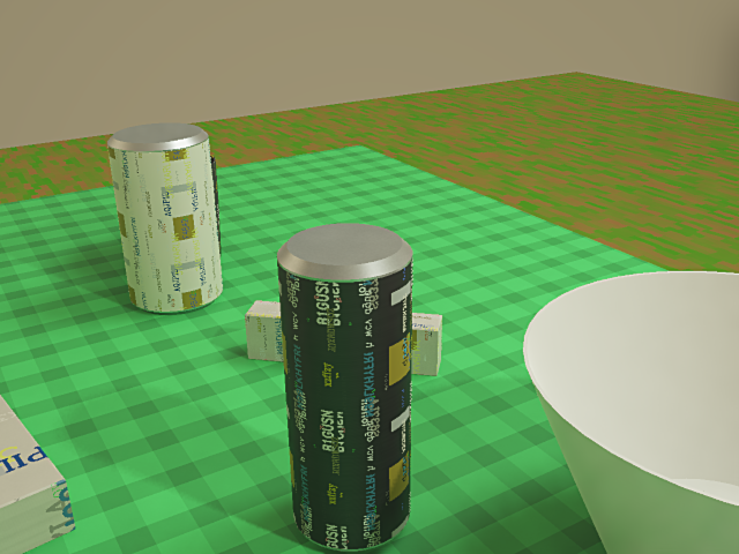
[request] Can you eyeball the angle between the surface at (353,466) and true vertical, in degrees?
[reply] around 0 degrees
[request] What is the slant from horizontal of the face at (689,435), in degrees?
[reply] around 66 degrees
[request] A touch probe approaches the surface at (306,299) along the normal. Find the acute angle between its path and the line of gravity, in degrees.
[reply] around 90 degrees
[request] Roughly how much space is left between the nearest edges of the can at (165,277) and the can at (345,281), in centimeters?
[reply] around 21.2 cm
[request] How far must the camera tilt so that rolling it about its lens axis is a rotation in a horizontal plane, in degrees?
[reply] around 66 degrees
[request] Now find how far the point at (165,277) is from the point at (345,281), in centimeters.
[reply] around 28.4 cm
